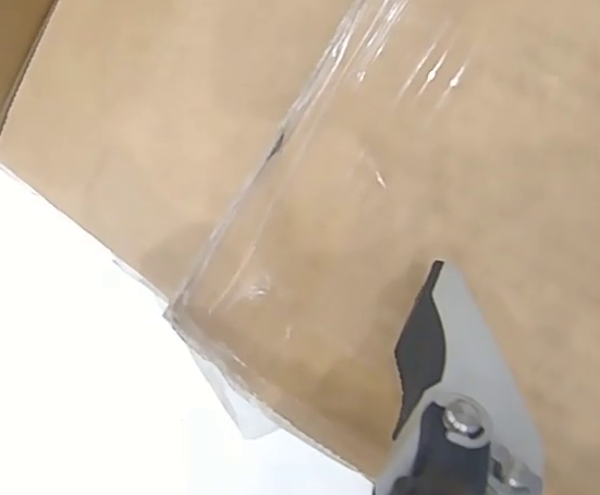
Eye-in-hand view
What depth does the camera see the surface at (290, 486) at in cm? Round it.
32 centimetres

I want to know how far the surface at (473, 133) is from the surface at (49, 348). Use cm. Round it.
35 centimetres

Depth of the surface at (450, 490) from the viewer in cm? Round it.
8 centimetres

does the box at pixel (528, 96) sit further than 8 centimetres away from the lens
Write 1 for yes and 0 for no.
1

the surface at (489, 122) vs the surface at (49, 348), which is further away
the surface at (49, 348)

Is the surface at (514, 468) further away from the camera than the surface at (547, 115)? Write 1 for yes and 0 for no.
0

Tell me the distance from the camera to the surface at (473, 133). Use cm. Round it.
15 centimetres

